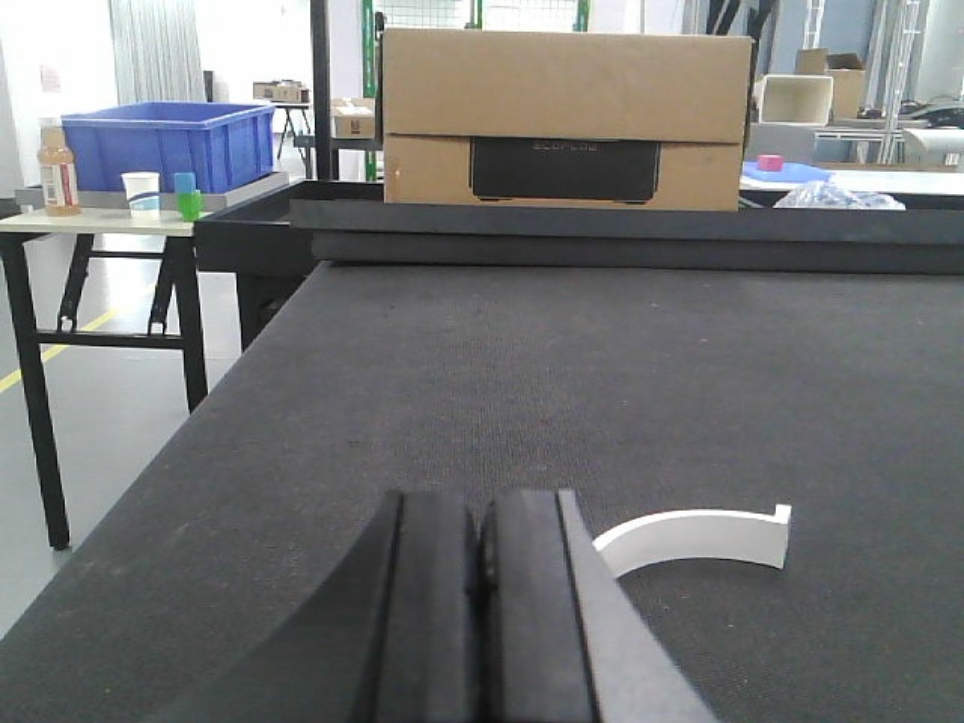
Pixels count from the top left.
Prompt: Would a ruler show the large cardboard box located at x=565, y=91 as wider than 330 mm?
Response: Nope

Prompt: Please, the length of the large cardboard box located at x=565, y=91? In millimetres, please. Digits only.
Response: 449

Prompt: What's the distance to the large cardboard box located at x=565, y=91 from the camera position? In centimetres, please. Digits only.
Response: 90.4

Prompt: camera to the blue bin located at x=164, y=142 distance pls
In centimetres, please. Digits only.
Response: 139.3

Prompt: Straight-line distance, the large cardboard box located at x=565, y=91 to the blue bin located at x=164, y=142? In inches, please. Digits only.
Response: 33.0

